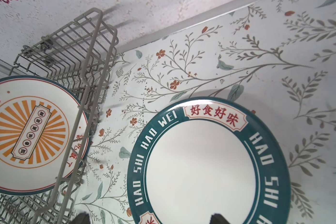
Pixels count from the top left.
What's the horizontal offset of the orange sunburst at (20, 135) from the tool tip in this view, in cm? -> I'd say 20.6 centimetres to the left.
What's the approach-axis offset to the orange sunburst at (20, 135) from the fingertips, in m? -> Still 0.169 metres.
